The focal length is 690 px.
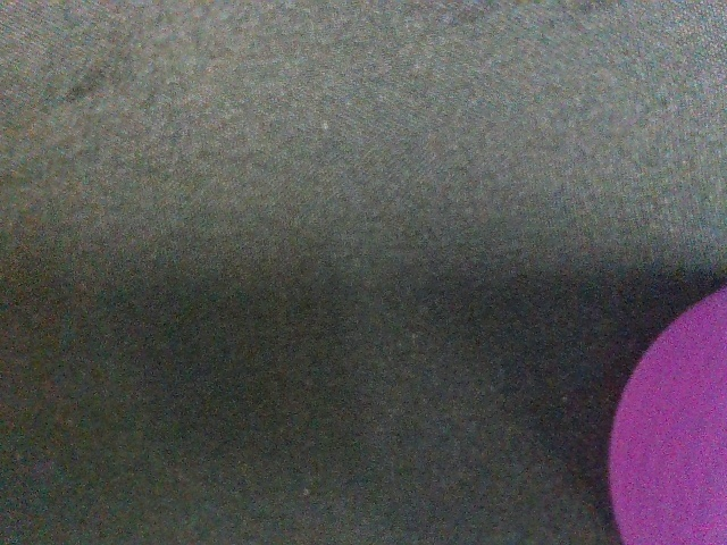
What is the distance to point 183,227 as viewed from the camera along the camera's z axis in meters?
0.109

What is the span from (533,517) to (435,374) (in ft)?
0.087

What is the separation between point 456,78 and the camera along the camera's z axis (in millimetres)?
108

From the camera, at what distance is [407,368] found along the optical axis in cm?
10.8

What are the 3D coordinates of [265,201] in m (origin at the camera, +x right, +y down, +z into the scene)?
(-0.016, -0.011, 0.109)

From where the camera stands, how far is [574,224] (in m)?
0.108

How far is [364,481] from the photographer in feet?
0.356

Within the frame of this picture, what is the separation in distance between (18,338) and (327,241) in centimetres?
5.1

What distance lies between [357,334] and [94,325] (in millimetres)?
41

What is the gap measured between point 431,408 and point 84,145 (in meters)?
0.068

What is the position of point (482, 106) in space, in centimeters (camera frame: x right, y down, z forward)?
(1.8, -2.6, 10.8)

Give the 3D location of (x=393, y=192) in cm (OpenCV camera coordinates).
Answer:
(0.5, -1.3, 10.9)

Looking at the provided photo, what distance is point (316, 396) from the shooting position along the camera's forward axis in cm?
10.9

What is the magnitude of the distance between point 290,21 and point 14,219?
0.175 feet

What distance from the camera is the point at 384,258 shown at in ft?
0.356

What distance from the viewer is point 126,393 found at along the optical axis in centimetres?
10.9

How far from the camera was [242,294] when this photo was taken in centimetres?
10.9

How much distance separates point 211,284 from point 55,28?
0.154ft
